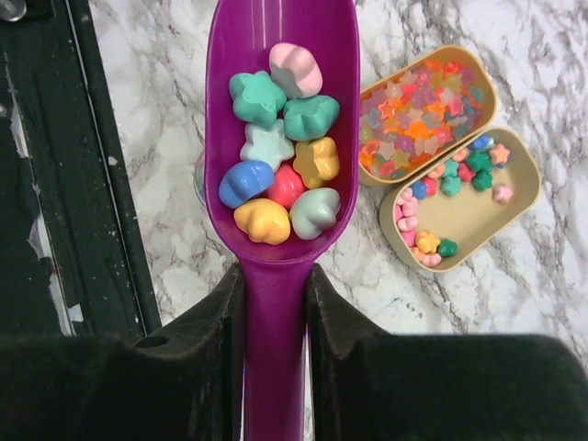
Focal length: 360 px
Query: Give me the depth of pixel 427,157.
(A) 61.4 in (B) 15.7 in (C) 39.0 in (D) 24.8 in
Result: B
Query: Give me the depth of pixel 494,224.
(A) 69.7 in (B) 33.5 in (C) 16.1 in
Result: C
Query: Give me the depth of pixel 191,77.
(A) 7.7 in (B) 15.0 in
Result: B
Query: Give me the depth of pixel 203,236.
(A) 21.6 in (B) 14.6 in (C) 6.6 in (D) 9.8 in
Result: B
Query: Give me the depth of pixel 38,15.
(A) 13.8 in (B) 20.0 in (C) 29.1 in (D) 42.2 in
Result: A
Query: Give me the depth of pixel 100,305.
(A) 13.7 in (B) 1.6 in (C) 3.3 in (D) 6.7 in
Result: A
